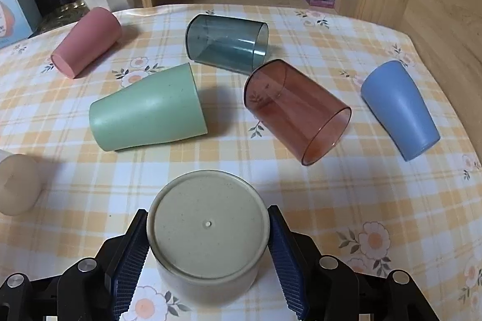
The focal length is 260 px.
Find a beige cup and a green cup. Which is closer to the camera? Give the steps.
Beige cup: pixel (206, 222), depth ~ 10.3 cm
Green cup: pixel (158, 108), depth ~ 21.4 cm
Compare the depths: 10.3 < 21.4
Closer to the camera: beige cup
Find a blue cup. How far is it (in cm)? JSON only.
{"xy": [391, 94], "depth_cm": 22.4}
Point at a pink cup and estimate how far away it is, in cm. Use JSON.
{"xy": [98, 28], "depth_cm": 31.8}
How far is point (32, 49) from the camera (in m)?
0.42
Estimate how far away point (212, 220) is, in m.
0.10
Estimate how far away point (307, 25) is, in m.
0.39
